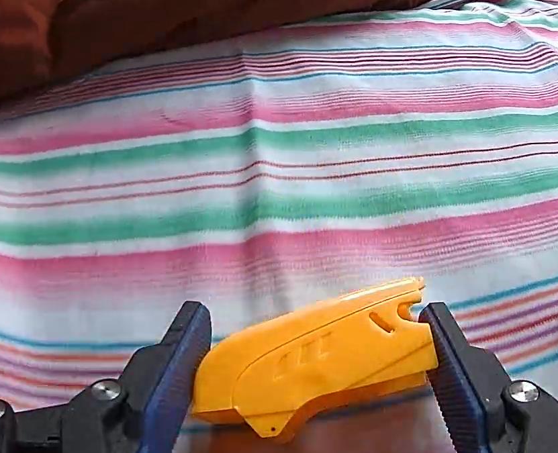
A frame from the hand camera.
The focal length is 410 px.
Q1. Estimate depth: the spot at <109, 348>.
A1. 132 mm

Q2. i need the depth for the spot at <272, 203>
A2. 171 mm

Q3. What depth would a depth sensor at the camera report for the striped bedspread located at <317, 161>?
A3. 186 mm

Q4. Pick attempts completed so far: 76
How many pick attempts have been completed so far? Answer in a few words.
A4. 76 pick attempts

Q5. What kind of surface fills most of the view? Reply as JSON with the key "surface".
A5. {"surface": "striped fabric"}

Q6. camera to the spot at <45, 245> distance pls
A6. 159 mm

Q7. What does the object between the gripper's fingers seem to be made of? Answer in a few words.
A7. Hard, glossy plastic

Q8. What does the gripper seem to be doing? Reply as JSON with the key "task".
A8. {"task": "gripping an orange-yellow object above a striped cloth"}

